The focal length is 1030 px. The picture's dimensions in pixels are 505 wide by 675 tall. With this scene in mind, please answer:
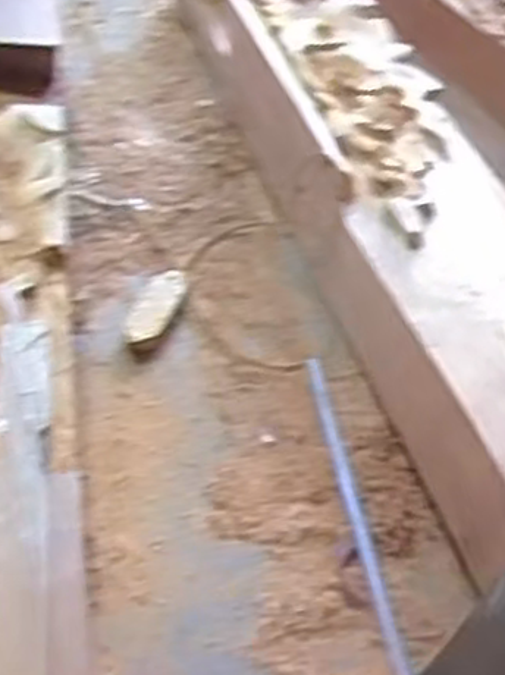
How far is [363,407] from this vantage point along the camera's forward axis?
59.23 inches

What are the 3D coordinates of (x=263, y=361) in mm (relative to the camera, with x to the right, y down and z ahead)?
(16, 36, 1563)

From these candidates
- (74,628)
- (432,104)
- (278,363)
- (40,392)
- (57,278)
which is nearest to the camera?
(74,628)

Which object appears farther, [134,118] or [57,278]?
[134,118]

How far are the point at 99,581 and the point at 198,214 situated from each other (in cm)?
72.7

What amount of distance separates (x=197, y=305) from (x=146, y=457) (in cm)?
29.8

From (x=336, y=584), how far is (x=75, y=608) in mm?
407

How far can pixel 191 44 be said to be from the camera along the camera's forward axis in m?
2.07

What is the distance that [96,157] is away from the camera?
179.5cm

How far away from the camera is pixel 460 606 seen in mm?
1280

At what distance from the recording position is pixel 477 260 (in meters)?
1.45

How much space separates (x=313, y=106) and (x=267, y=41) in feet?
0.75

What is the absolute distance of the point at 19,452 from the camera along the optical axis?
1.11 meters

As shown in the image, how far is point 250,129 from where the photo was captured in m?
1.92

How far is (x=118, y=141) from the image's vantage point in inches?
72.66

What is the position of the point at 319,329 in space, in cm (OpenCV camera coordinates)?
(10.3, -1.3, 161.9)

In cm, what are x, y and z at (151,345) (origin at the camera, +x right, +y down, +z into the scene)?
(-15.1, 1.2, 153.7)

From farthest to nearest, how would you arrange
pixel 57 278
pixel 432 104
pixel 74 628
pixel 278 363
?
pixel 432 104 → pixel 278 363 → pixel 57 278 → pixel 74 628

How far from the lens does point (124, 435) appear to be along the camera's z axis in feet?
4.67

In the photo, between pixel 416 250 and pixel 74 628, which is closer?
pixel 74 628

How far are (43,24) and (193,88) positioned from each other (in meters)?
0.34

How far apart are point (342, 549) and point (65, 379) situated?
0.42 meters

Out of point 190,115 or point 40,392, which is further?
point 190,115
